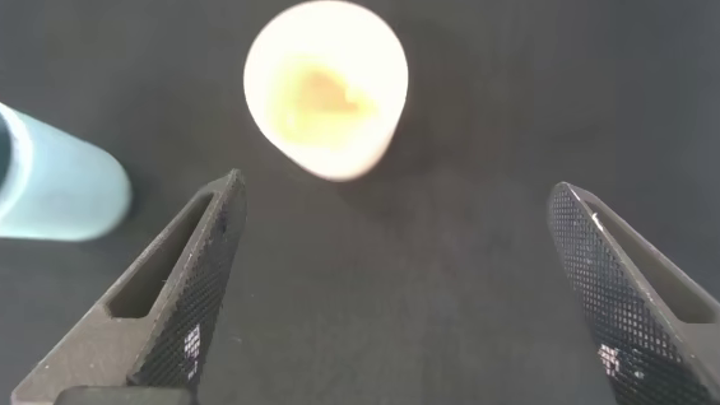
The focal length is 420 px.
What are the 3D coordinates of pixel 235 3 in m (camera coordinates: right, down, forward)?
(-0.097, -0.155, 0.325)

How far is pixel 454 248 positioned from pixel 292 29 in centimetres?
17.2

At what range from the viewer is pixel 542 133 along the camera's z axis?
295 mm

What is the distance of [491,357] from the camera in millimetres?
271

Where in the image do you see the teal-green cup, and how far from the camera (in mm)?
(41, 166), 214 mm

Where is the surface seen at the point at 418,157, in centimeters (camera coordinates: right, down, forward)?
(4.2, -3.2, 29.7)

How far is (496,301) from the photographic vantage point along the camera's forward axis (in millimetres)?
277

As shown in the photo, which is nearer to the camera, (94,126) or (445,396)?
(445,396)

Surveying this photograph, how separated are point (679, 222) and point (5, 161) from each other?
44.3 cm

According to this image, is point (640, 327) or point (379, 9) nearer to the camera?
point (640, 327)

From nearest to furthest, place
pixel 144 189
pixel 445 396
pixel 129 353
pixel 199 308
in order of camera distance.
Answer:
pixel 129 353 → pixel 199 308 → pixel 445 396 → pixel 144 189

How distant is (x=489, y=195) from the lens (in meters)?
0.29

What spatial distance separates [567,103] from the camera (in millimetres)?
297

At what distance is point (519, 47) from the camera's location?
30.7cm

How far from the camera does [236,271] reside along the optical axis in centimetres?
29.1

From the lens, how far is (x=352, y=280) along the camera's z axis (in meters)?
0.28

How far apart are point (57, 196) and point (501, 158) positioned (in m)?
0.28

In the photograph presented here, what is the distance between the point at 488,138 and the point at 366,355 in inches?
6.88

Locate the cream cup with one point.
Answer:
(326, 91)
